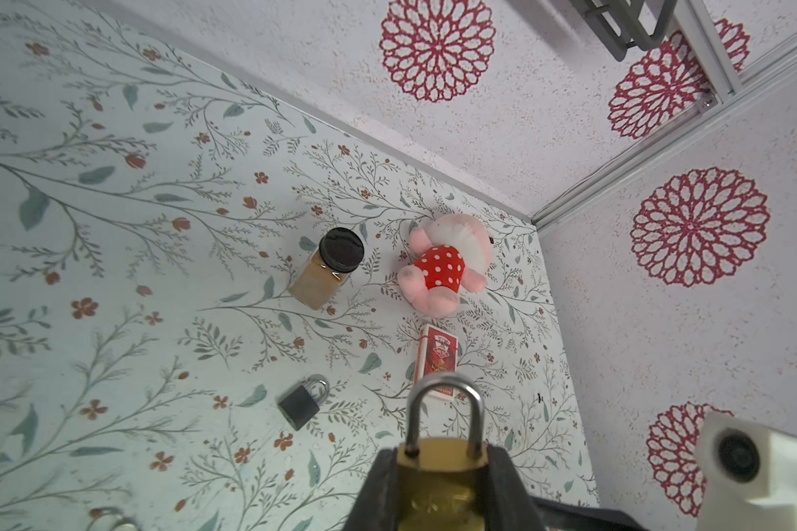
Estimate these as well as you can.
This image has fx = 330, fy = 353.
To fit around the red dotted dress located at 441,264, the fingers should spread 7.4 centimeters.
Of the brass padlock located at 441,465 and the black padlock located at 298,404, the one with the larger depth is the black padlock.
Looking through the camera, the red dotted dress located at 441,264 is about 46.8 centimeters away.
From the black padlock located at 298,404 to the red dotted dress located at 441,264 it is 24.1 centimeters.
